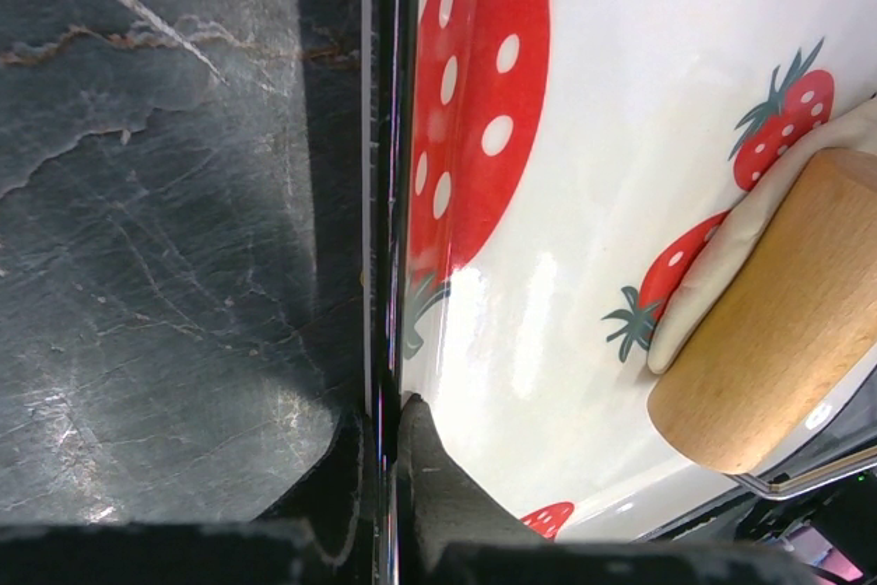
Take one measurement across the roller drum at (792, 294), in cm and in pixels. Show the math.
Real span ≈ 4.1 cm
Endpoints: (751, 254), (859, 360)
Apparent span = sqrt((859 - 751)^2 + (360 - 254)^2) = 151 px
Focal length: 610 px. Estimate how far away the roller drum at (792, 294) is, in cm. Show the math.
Depth = focal length * real span / apparent span = 610 * 4.1 / 151 = 16.6 cm
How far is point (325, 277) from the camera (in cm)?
12.1
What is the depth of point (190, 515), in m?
0.150
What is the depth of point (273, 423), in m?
0.141
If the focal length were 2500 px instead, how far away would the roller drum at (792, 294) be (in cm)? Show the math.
Depth = focal length * real span / apparent span = 2500 * 4.1 / 151 = 67.9 cm
